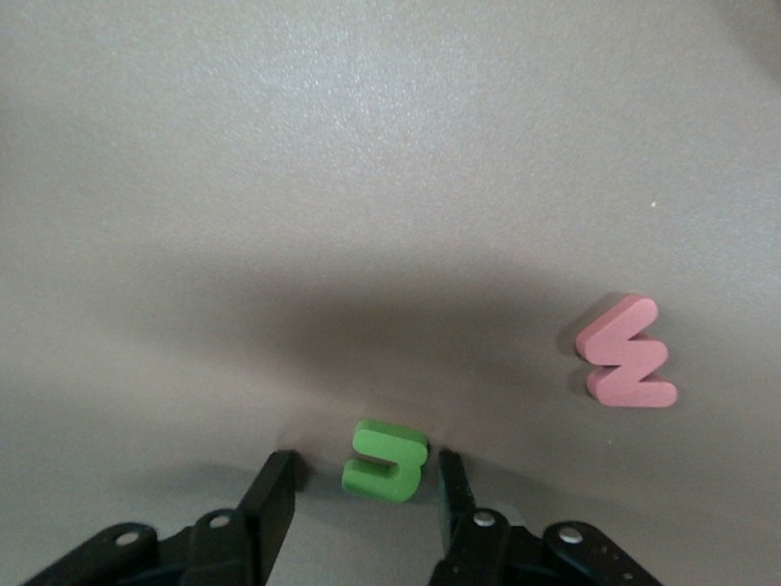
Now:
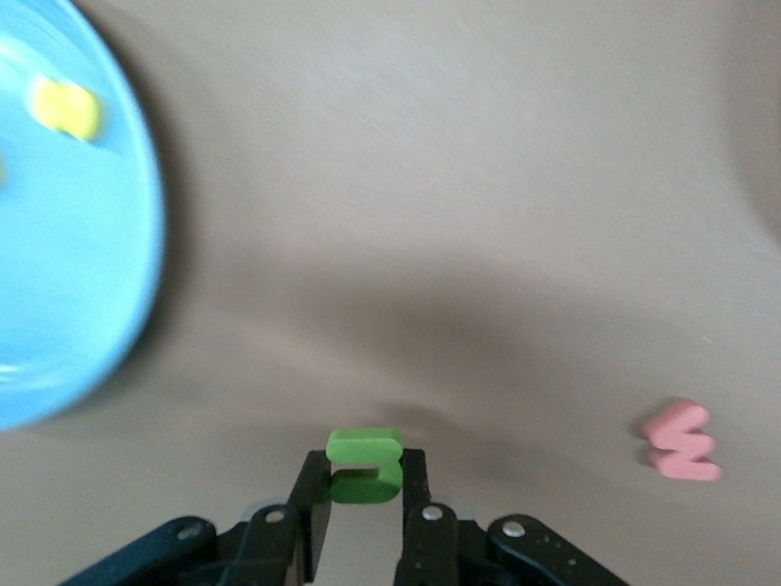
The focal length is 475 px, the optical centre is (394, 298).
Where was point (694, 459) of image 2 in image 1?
[642, 377]
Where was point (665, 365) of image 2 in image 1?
[598, 248]
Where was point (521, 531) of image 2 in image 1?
on the gripper
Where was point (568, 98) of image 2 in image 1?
out of view
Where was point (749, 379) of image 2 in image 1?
[709, 261]
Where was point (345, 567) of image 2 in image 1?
hidden
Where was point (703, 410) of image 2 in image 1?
[650, 305]
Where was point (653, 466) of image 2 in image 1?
[590, 394]
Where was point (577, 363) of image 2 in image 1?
[478, 249]
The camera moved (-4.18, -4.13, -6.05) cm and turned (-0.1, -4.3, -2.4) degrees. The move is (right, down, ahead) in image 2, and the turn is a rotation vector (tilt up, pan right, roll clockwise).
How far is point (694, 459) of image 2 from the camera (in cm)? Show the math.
Match in image 1: (642, 377)
Lens distortion: small
Without the rotation = (642, 377) rotated by (0.1, 4.3, 2.4) degrees = (685, 391)
Shift in y = 391 - 459 = -68 px
Pixels from centre = 391 - 298 = 93 px
Depth = (focal length * move down - pixels from centre * move ahead) / shift = (475 * (-4.13) - 93 * (-6.05)) / (-68) = (-1961.75 - (-562.65)) / (-68) = -1399.1 / (-68) = 20.6 cm
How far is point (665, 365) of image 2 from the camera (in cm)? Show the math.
Match in image 1: (598, 248)
Lens distortion: small
Without the rotation = (598, 248) rotated by (0.1, 4.3, 2.4) degrees = (644, 255)
Shift in y = 255 - 365 = -110 px
Pixels from centre = 255 - 298 = -43 px
Depth = (focal length * move down - pixels from centre * move ahead) / shift = (475 * (-4.13) - (-43) * (-6.05)) / (-110) = (-1961.75 - 260.15) / (-110) = -2221.9 / (-110) = 20.2 cm
